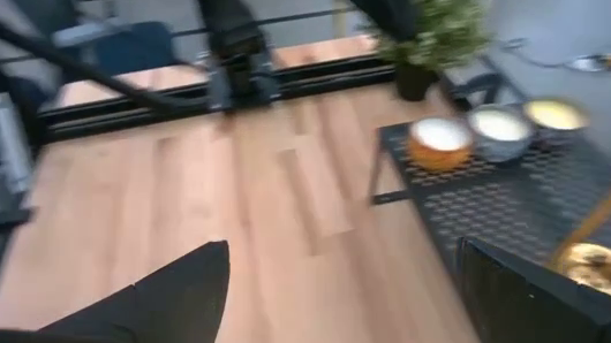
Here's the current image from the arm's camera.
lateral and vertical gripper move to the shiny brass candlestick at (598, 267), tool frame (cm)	21.8 right and 10.6 down
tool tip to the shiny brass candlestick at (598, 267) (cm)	28.9
